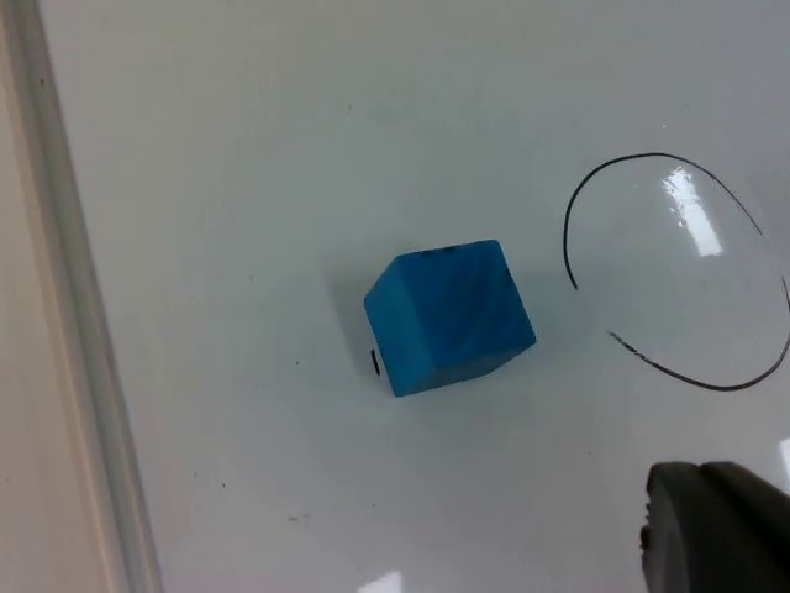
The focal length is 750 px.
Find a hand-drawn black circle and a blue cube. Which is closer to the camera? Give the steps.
Hand-drawn black circle: pixel (621, 340), depth ≈ 39.2 cm
Blue cube: pixel (448, 318), depth ≈ 30.5 cm
Comparison: 30.5 < 39.2
Answer: blue cube
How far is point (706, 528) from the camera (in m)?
0.10
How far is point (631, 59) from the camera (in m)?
0.48
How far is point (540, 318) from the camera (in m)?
0.38
